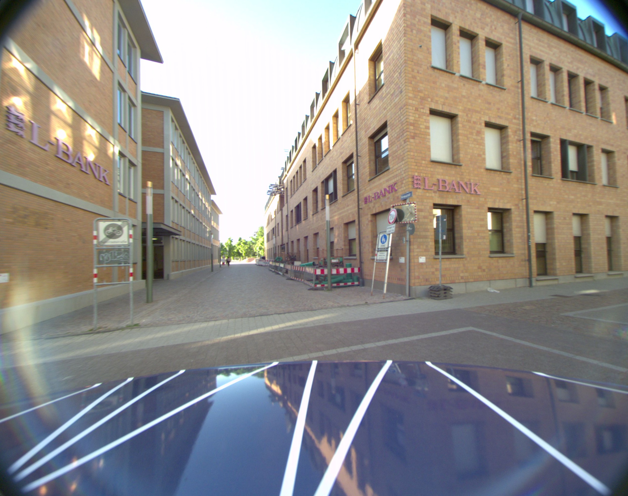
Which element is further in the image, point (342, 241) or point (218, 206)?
point (218, 206)

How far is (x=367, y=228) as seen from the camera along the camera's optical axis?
35.6ft

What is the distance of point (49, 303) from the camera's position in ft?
21.0

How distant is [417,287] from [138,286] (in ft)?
43.7

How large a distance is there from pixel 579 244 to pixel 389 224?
12.2 m

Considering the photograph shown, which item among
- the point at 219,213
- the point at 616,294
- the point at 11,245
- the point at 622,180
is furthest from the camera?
the point at 219,213

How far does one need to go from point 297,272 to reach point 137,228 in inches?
372

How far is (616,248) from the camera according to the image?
1270cm

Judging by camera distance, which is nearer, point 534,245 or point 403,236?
point 403,236

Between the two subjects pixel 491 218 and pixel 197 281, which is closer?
pixel 491 218

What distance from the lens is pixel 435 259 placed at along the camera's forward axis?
8316 mm

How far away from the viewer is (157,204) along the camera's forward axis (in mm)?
16722

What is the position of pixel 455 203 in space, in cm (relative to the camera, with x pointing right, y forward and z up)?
(553, 871, 185)

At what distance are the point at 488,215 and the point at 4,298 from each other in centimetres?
1542

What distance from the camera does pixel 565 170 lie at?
11.3 m

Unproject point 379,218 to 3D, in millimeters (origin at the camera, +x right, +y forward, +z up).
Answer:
(3024, 10407, 1509)

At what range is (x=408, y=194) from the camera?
26.3 feet

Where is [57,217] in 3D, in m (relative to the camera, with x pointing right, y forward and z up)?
(-7.85, 6.71, 1.00)

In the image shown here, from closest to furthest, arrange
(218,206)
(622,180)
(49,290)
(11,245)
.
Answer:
(11,245), (49,290), (622,180), (218,206)

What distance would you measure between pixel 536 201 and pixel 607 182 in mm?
7505

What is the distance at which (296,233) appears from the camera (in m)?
25.0

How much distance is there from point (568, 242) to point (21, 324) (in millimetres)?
20749

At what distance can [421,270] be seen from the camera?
26.6 feet
